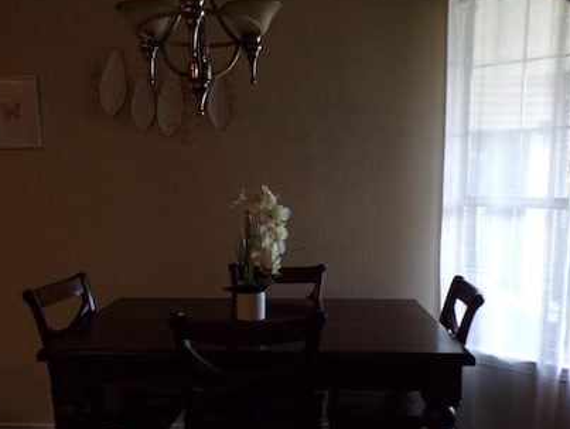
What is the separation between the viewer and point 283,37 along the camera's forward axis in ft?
8.72

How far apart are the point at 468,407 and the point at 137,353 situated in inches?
67.2

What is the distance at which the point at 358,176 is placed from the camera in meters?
2.68

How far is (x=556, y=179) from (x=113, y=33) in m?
2.11

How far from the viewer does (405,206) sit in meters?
2.68

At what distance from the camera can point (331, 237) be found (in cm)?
269

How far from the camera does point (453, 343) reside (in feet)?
5.45

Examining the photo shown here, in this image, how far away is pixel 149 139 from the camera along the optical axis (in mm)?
2678

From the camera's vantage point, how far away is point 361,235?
8.82 ft

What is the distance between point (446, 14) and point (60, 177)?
202cm

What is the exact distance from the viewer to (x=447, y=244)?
2531 millimetres

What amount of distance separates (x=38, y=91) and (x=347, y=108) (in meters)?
1.51

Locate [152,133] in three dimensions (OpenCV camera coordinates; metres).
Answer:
(-0.66, -0.39, 2.68)

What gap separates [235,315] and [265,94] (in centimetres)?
124

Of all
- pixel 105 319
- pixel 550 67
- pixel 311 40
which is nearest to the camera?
pixel 105 319

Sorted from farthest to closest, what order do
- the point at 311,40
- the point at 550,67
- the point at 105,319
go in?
the point at 311,40, the point at 550,67, the point at 105,319

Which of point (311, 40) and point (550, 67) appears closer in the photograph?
point (550, 67)

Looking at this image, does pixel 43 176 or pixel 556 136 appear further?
pixel 43 176

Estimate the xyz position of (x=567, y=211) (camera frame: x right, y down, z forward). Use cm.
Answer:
(114, -1, 220)

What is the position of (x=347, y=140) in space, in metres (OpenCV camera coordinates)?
(0.30, -0.35, 2.68)

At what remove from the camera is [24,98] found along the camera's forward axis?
8.68ft

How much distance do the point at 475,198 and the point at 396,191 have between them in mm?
393
